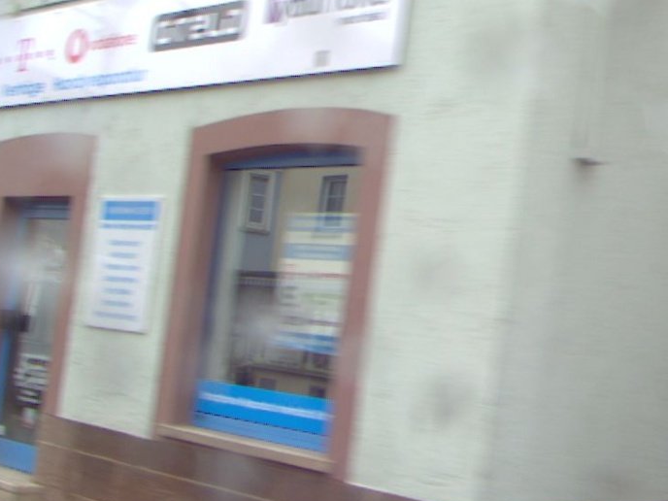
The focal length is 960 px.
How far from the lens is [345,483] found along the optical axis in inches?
206

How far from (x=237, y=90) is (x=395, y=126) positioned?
1.41 metres

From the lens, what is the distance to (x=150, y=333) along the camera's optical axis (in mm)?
6656

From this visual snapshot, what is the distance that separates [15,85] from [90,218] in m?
1.61

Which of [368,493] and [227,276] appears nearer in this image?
[368,493]

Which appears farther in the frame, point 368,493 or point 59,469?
point 59,469

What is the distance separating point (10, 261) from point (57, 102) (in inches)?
52.6

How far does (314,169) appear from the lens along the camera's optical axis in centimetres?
609

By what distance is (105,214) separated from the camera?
718cm

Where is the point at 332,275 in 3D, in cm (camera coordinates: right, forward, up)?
(0, 620, -16)

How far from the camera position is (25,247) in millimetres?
8221

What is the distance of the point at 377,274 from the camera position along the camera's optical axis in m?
5.35

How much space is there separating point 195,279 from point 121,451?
1.25 metres

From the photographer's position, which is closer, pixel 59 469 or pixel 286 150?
pixel 286 150

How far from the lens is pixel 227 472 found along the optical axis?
589 cm

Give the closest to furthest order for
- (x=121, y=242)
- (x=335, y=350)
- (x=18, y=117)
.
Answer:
(x=335, y=350) < (x=121, y=242) < (x=18, y=117)

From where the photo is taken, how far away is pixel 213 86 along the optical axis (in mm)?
6591

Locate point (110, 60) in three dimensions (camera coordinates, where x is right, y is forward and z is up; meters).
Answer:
(-1.56, 7.42, 1.28)

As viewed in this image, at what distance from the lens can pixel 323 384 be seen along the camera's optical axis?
11925mm

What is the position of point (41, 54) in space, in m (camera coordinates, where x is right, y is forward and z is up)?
(-2.20, 8.07, 1.42)

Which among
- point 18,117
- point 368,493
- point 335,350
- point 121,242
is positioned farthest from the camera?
point 18,117

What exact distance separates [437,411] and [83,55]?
13.9ft

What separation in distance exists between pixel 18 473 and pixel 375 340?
12.5 feet
